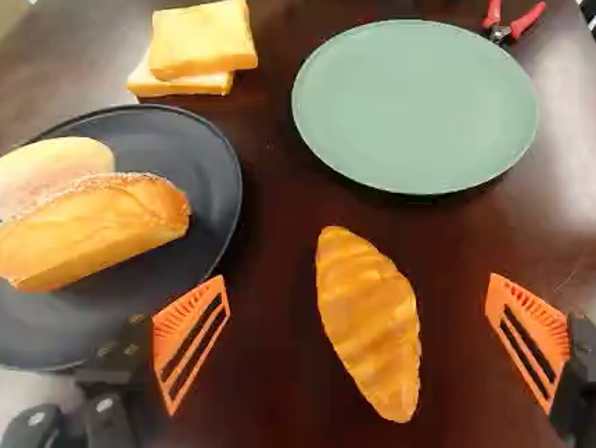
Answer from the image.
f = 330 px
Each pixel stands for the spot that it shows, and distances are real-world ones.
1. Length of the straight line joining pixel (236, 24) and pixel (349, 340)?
0.379m
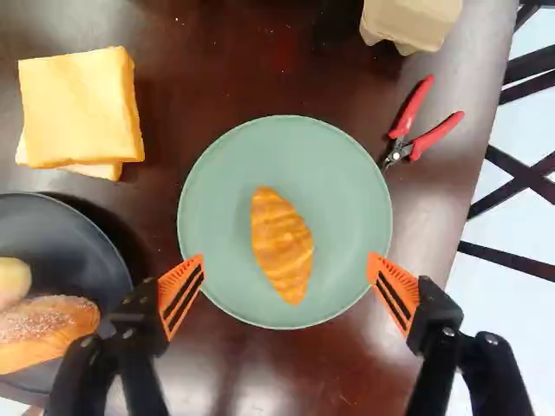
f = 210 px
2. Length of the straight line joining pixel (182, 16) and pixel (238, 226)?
0.257m
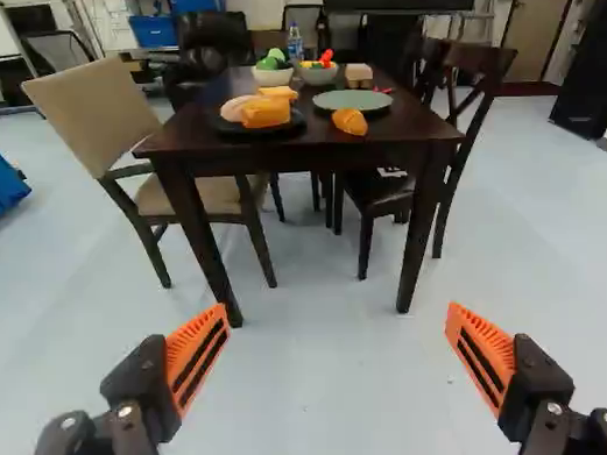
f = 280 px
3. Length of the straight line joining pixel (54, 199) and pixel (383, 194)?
2.298m
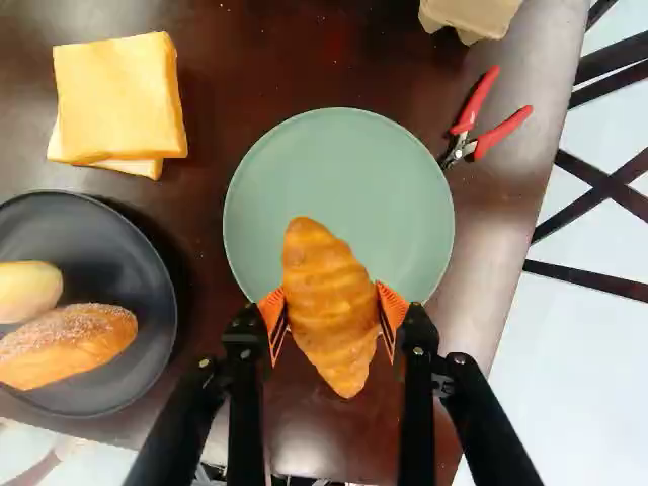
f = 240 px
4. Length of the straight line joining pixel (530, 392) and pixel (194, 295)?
1.588m
